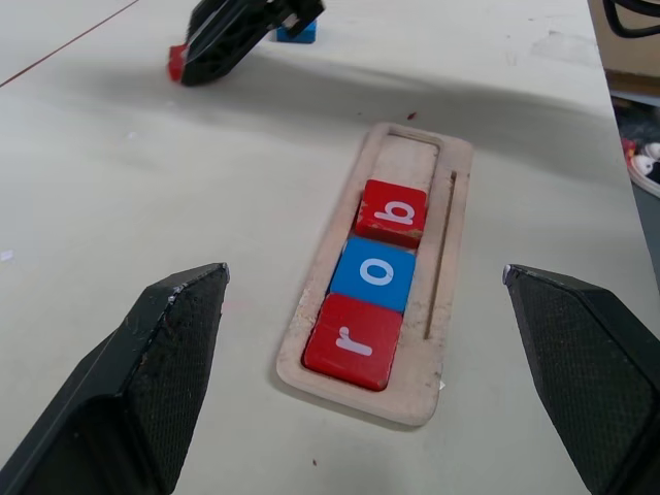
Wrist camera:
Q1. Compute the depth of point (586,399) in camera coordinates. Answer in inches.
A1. 2.7

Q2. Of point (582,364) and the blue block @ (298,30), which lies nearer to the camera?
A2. point (582,364)

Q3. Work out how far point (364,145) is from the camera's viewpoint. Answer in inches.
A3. 8.7

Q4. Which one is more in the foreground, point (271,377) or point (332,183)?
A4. point (271,377)

